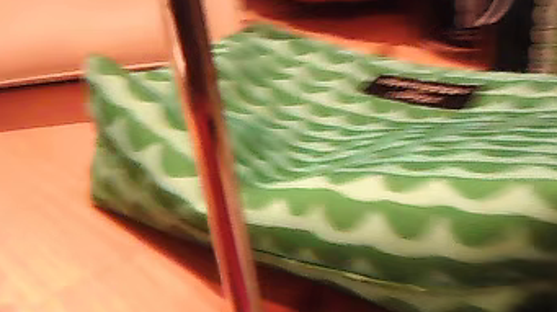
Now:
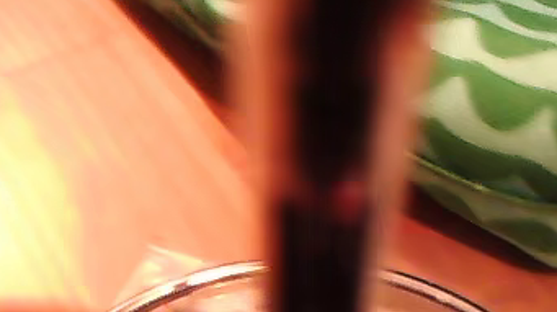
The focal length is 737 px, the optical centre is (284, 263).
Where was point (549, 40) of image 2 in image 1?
[432, 174]
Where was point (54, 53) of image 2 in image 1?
[91, 273]
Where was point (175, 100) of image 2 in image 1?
[184, 287]
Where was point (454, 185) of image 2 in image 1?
[398, 291]
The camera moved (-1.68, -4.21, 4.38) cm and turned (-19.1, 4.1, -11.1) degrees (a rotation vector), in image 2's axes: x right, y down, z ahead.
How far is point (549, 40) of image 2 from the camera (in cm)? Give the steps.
In image 1: (432, 174)
Lens distortion: small
Corrected for the turn = (432, 174) rotated by (19.1, -4.1, 11.1) degrees = (430, -62)
Disparity in x = 430 - 549 = -119 px
Pixels from centre = 430 - 284 = 146 px
Depth = (focal length · move right - pixels from centre · move ahead) / disparity = (737 · (-1.68) - 146 · 4.38) / (-119) = (-1238.16 - 639.48) / (-119) = -1877.64 / (-119) = 15.8 cm
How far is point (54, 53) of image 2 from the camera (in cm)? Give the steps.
In image 1: (91, 273)
Lens distortion: small
Corrected for the turn = (91, 273) rotated by (19.1, -4.1, 11.1) degrees = (46, -30)
Disparity in y = -30 - 53 = -83 px
Pixels from centre = -30 - 263 = -293 px
Depth = (focal length · move down - pixels from centre · move ahead) / disparity = (737 · (-4.21) - (-293) · 4.38) / (-83) = (-3102.77 - (-1283.34)) / (-83) = -1819.43 / (-83) = 21.9 cm
